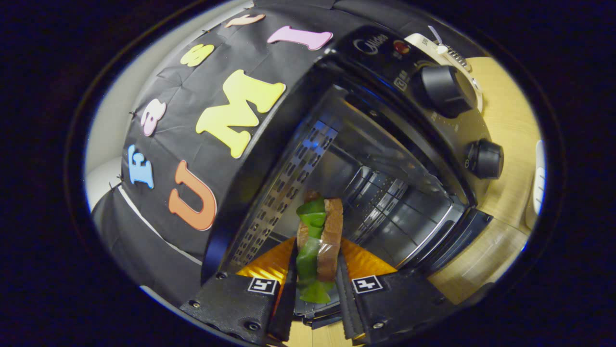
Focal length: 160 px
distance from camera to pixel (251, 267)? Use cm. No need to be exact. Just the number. 8
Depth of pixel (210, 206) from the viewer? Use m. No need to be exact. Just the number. 0.57
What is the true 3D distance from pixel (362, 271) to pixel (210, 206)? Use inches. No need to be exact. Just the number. 27
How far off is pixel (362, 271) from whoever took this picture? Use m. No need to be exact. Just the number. 0.08
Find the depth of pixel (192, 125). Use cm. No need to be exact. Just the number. 49
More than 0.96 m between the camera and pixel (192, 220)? No
